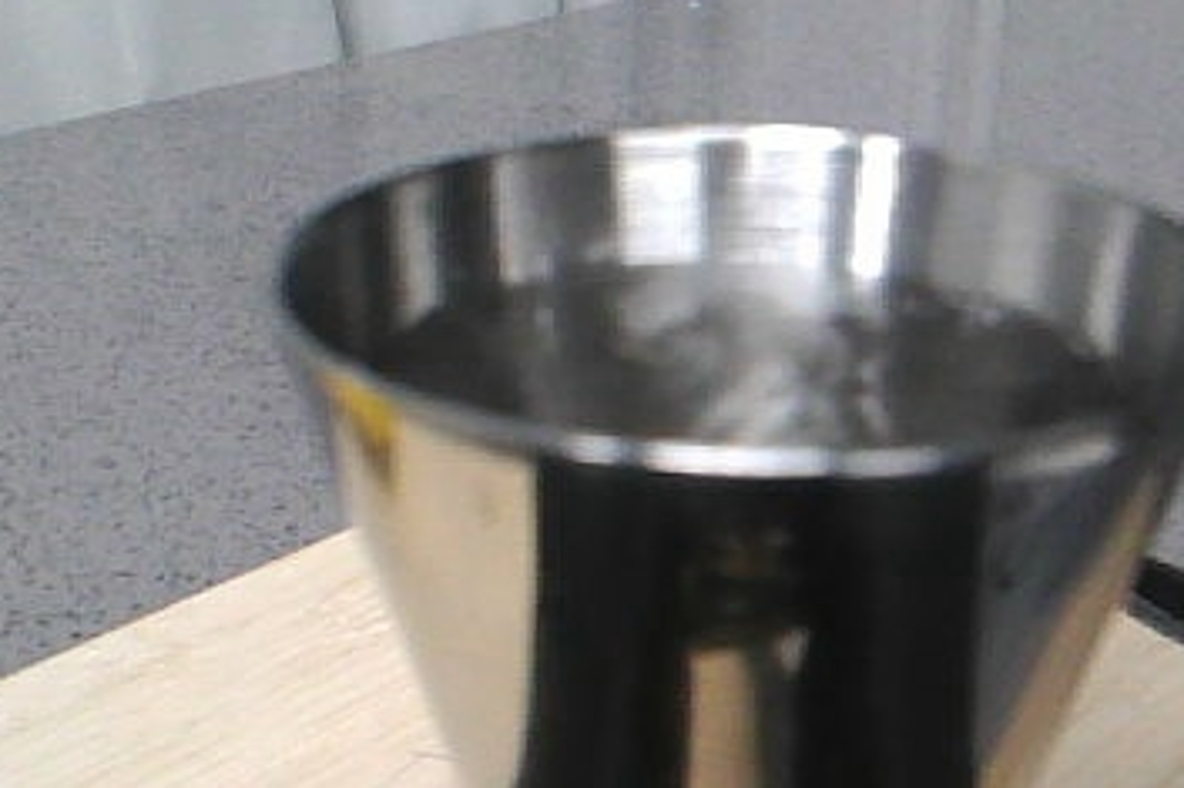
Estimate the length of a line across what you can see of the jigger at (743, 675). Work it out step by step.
Physical size ≈ 3.5 cm
Edge pixels: (459, 775), (1149, 534)
Apparent size = √((1149 − 459)² + (775 − 534)²) = 731 px
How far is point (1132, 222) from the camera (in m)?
0.09
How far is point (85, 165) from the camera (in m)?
0.57
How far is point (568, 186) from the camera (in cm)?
10.2
